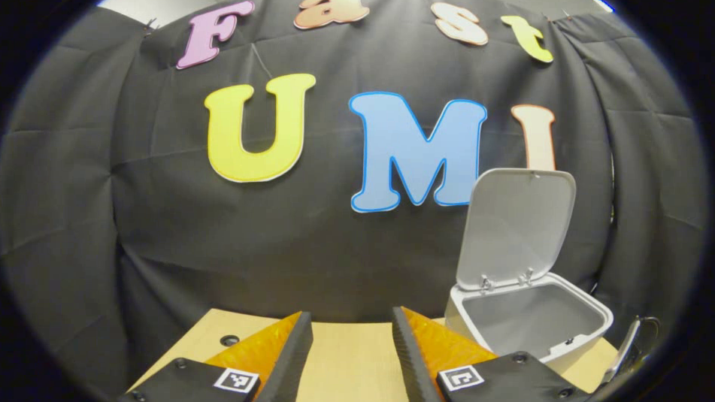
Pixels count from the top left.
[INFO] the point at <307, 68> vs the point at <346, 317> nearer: point at <307, 68>
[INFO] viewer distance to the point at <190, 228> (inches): 23.6
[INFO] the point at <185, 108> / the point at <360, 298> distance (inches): 33.3
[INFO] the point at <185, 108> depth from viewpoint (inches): 22.0
